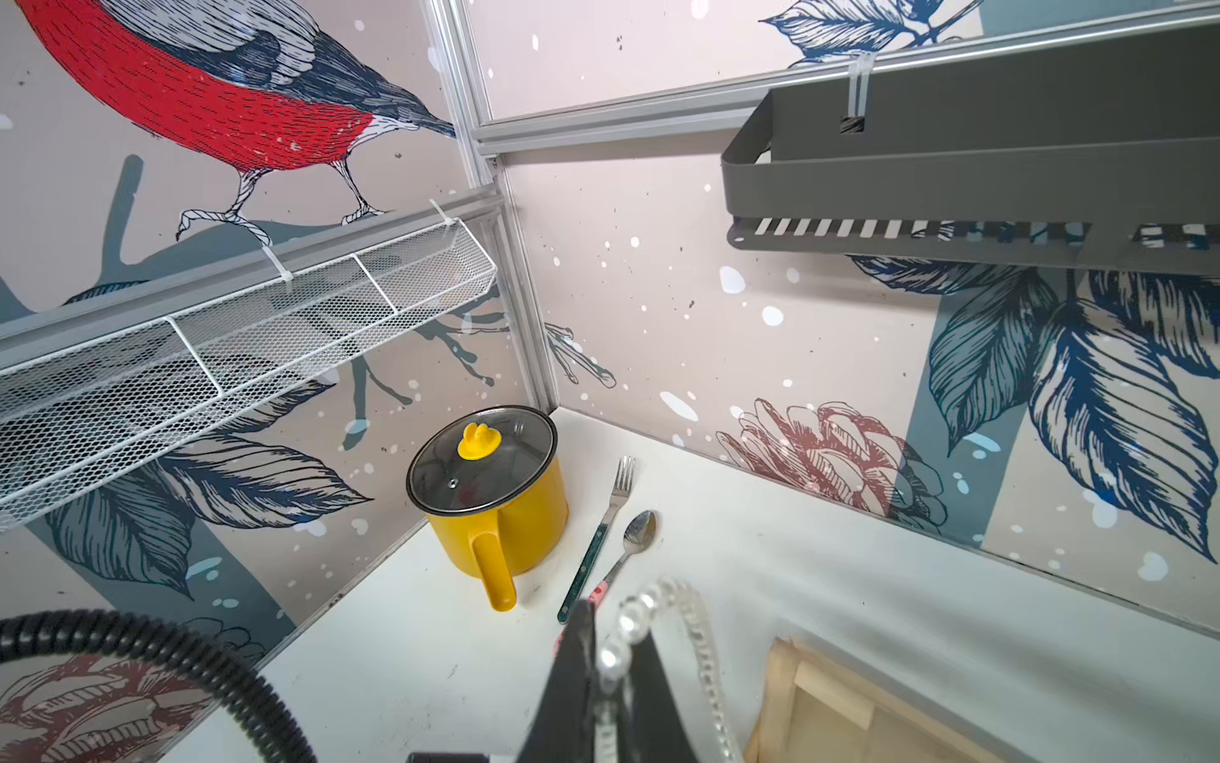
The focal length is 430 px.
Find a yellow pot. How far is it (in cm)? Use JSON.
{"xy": [485, 481], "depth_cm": 44.9}
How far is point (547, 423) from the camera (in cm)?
52.7
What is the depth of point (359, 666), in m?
0.442
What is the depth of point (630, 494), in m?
0.580
